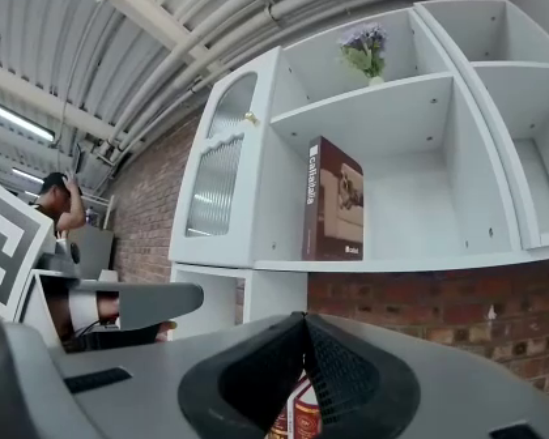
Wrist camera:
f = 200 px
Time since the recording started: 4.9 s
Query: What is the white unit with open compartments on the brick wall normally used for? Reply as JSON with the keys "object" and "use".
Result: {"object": "white shelf unit", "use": "storing and displaying things"}
Query: Tell me the distance between the camera and the book at x=332, y=203. Give it in metres. A rough figure will do.
Result: roughly 0.35 m
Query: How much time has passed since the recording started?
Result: 4.9 s
Query: Which object has the greater depth, the point at x=237, y=93 or the point at x=394, y=289?
Result: the point at x=237, y=93
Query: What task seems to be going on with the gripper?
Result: Handling a red and white item near the shelves
Query: Taking 0.7 m as the threshold, is the point at x=170, y=234 beyond it from the camera? Answer yes or no.
Result: yes
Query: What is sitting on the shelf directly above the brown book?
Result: A vase of purple flowers
